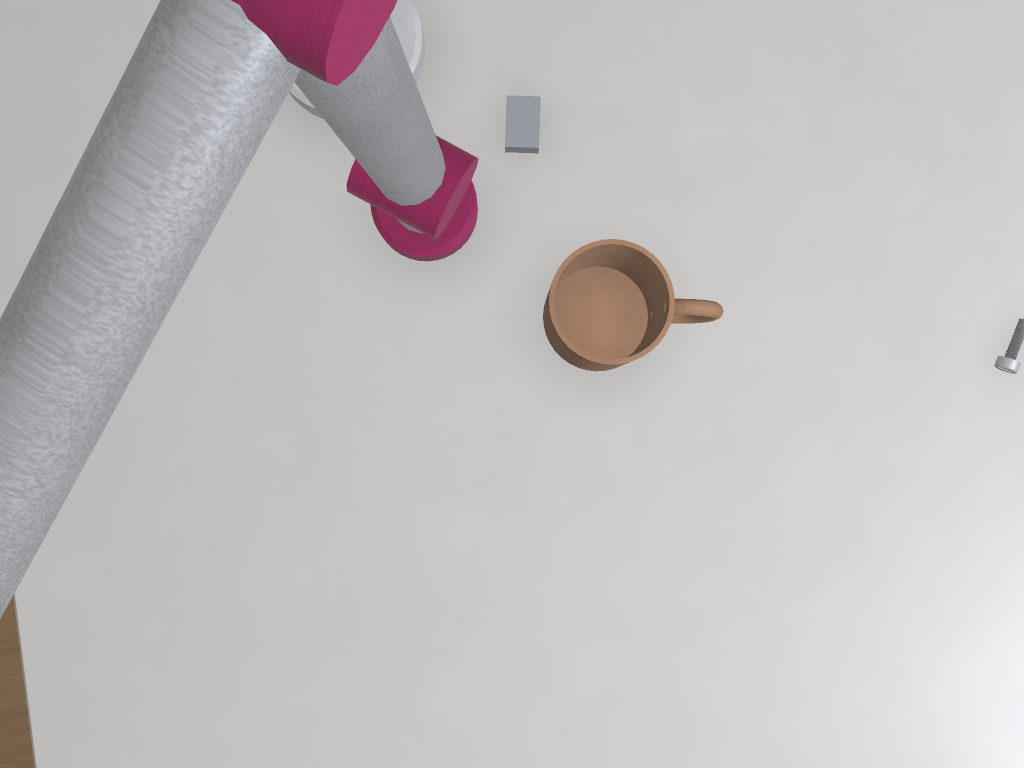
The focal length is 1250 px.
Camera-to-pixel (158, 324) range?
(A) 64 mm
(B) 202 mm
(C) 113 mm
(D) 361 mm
D
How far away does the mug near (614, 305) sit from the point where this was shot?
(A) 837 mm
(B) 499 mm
A
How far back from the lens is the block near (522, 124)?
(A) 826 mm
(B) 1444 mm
A
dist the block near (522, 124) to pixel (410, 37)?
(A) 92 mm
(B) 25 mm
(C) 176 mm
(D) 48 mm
A
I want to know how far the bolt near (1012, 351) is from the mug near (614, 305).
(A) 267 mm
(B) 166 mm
A
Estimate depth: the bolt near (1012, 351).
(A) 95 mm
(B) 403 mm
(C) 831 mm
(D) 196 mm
C
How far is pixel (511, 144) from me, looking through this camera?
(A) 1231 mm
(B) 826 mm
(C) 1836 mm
B
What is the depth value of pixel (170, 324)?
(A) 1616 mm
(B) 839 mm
B
